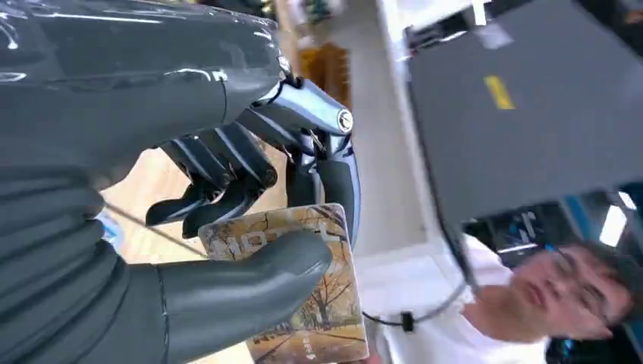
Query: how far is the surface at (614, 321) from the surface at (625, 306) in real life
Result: 27 millimetres.
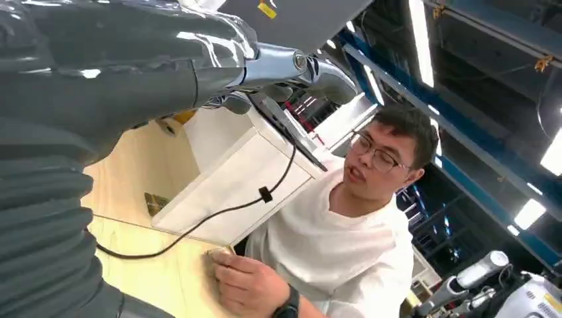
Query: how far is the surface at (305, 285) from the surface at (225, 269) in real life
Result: 324 millimetres.
